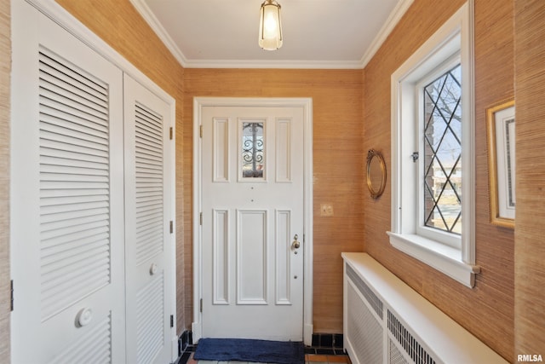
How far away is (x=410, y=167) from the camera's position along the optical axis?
1445 millimetres

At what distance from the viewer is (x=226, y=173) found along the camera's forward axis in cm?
202

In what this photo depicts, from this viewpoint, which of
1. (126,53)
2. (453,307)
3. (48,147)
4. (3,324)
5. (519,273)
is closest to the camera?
(519,273)

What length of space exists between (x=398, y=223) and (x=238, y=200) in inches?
47.6

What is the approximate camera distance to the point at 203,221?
2025 millimetres

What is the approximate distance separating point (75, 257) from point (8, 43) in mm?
738

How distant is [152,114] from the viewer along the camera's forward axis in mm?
1502

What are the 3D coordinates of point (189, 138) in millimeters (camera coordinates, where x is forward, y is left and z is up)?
(1994, 701, 367)

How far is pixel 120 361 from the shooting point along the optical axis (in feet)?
3.87

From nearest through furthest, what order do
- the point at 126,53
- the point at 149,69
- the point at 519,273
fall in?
the point at 519,273 → the point at 126,53 → the point at 149,69

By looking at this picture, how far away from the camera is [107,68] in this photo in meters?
1.10

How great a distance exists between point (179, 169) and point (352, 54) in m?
1.66

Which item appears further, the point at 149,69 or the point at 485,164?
the point at 149,69

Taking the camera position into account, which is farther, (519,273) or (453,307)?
(453,307)

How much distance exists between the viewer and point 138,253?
4.41 ft

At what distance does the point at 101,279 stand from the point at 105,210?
0.31 meters

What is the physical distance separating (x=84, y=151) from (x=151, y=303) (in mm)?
1040

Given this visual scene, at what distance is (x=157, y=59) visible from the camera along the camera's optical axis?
1580 mm

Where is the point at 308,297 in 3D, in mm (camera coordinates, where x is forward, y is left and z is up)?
(2002, -307, -974)

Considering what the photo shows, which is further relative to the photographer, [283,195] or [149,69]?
[283,195]

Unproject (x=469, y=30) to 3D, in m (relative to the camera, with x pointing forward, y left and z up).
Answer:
(0.89, -0.74, 0.57)

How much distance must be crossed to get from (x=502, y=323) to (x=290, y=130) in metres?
1.64

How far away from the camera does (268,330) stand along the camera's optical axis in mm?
2023
